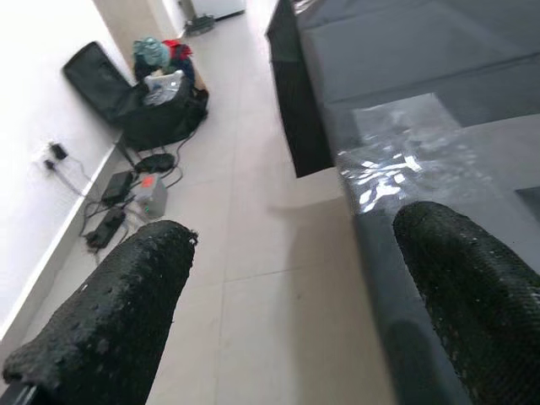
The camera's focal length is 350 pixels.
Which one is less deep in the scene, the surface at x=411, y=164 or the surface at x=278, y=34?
surface at x=411, y=164
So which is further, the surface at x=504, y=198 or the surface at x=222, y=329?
surface at x=222, y=329
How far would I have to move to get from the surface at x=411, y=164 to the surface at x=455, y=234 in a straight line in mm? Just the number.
128
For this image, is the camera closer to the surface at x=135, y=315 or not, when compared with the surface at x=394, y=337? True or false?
True.
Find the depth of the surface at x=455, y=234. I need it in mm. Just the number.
77
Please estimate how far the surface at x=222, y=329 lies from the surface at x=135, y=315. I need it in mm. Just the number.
979
